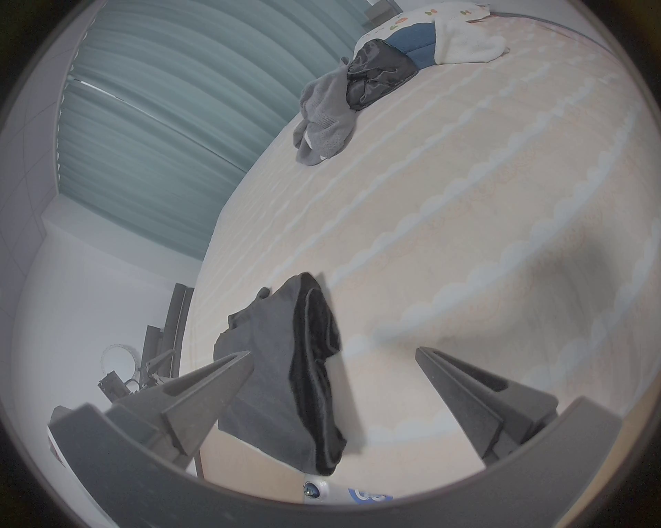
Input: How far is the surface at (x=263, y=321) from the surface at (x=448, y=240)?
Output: 22.7 cm
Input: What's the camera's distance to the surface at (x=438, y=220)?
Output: 13.5 cm
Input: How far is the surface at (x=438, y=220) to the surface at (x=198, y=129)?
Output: 182.6 cm
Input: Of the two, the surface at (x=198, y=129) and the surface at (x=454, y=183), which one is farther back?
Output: the surface at (x=198, y=129)
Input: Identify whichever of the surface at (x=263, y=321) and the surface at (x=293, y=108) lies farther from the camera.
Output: the surface at (x=293, y=108)
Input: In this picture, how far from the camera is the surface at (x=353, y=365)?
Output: 14.2 cm
